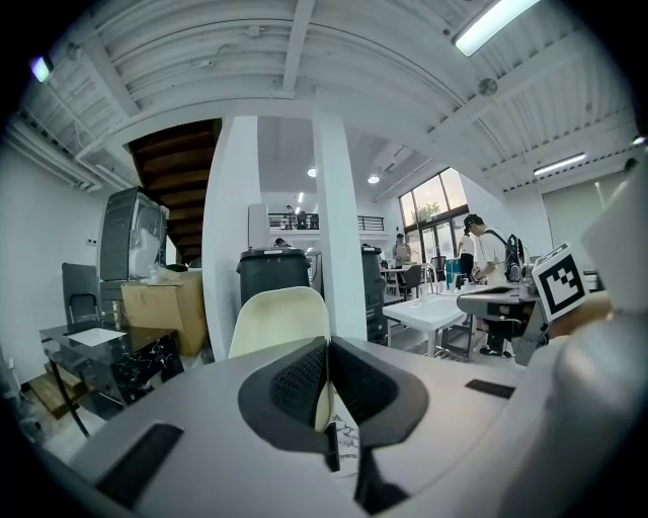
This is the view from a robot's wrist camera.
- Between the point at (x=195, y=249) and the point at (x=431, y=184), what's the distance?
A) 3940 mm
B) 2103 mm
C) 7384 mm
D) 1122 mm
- C
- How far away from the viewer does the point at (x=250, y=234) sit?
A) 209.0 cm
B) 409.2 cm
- A
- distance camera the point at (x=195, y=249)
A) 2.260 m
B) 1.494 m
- A
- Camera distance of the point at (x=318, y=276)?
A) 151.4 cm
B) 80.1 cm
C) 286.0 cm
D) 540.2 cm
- A
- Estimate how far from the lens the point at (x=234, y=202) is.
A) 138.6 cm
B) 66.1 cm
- A
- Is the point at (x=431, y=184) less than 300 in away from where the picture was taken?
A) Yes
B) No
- A
